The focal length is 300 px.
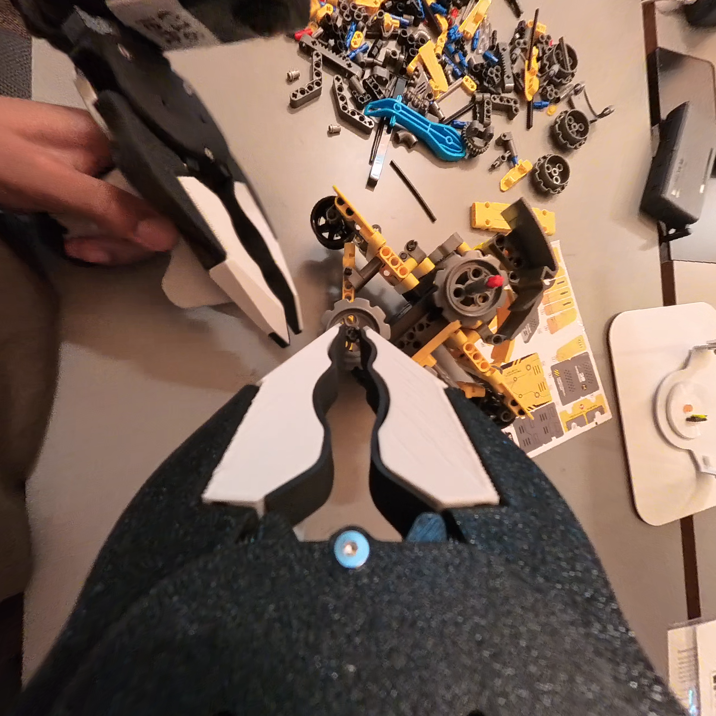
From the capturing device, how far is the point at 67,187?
0.469 ft

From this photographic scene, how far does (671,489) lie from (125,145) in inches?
20.71

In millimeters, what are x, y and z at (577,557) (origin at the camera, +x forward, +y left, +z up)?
(55, -40, -36)

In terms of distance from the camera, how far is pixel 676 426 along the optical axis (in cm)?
31.6

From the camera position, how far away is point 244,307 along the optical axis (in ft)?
0.573

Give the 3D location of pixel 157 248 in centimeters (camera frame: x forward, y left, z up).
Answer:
(16.5, 11.0, 6.0)

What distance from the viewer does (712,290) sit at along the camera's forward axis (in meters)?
0.356

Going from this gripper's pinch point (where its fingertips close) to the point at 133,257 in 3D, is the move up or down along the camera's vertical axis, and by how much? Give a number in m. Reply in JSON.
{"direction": "up", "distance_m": 0.052}

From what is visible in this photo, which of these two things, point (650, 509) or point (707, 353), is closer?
point (650, 509)

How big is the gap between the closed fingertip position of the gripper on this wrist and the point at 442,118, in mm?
252

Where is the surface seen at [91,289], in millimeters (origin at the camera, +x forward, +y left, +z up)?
(210, 187, 48)

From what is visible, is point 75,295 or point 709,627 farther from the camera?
point 709,627

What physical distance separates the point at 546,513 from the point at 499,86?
1.282 ft

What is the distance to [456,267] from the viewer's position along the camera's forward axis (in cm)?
15.8

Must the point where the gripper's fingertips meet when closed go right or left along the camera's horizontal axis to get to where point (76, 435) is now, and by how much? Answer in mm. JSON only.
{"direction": "left", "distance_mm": 191}

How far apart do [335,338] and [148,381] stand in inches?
6.74

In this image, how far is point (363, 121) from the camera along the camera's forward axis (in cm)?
25.5

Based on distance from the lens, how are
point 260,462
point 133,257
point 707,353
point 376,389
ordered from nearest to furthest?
point 260,462 → point 376,389 → point 133,257 → point 707,353

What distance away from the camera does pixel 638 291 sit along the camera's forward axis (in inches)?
12.98

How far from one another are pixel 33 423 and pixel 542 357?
409mm

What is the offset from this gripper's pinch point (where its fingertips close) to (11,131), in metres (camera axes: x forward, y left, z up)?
(-0.015, 0.159, 0.089)

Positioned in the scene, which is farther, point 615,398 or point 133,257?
point 615,398

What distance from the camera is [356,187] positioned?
0.260 m

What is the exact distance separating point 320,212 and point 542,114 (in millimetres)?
285

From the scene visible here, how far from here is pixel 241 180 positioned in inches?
7.74

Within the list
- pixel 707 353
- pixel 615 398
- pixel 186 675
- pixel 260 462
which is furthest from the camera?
pixel 707 353

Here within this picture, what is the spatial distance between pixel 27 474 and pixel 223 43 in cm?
28.1
